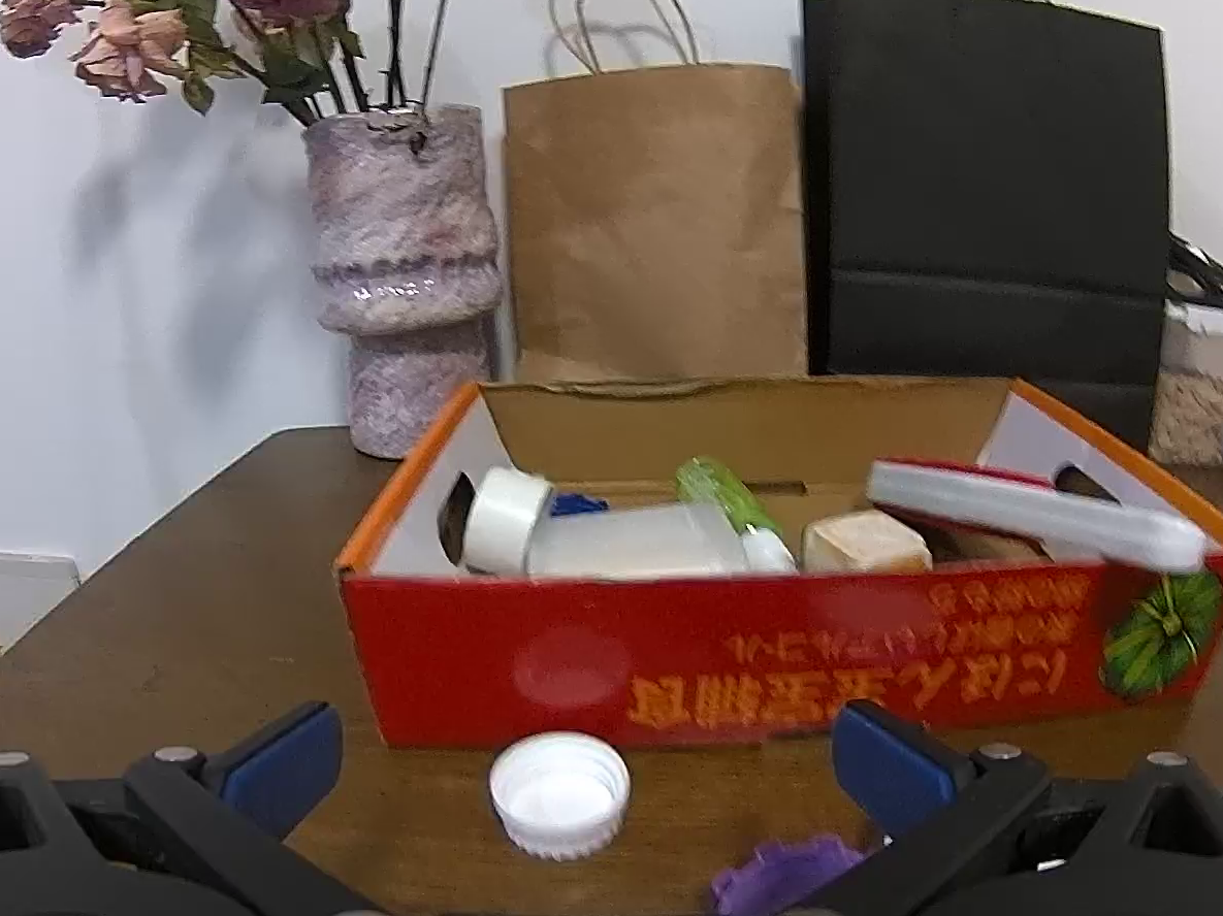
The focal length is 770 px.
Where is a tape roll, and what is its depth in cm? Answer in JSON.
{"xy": [510, 501], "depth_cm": 30.7}
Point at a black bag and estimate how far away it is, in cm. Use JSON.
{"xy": [986, 142], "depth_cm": 39.4}
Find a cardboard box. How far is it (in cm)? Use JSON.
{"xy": [470, 659], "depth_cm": 23.2}
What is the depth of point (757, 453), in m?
0.435
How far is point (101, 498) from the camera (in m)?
0.708
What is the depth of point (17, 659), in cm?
30.1
